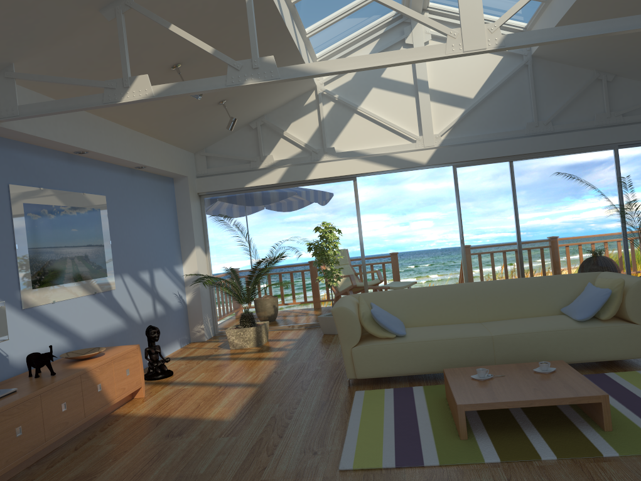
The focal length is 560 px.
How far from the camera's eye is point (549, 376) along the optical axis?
3.43m

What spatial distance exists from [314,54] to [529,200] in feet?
11.1

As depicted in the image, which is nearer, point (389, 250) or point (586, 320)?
point (586, 320)

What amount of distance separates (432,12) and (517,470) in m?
6.24

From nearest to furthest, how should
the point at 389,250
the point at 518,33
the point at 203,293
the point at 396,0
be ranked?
the point at 518,33 < the point at 396,0 < the point at 203,293 < the point at 389,250

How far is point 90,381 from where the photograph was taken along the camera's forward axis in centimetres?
400

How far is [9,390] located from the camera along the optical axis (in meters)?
3.40

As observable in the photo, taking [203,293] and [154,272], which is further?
[203,293]

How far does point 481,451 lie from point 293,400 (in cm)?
168

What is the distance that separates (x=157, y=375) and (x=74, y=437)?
1531mm

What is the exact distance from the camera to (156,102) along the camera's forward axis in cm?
551

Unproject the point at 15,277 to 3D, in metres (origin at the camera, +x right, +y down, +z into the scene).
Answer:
(-2.26, 0.27, 4.12)

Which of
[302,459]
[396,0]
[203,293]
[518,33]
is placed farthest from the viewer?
[203,293]

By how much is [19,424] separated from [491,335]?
3246 mm

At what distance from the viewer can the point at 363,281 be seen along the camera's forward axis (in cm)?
755

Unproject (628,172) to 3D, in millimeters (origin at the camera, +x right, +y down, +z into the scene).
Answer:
(3931, -861, 7103)

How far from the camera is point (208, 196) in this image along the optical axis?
25.5ft

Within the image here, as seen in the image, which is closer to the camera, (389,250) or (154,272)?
(154,272)

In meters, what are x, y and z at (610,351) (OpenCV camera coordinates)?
(2.15, 0.82, 4.13)

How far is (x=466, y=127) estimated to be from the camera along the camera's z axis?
7319 mm

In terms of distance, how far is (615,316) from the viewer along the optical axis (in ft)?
14.9

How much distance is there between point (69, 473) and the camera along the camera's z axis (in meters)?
3.23

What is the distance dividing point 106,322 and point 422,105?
469cm
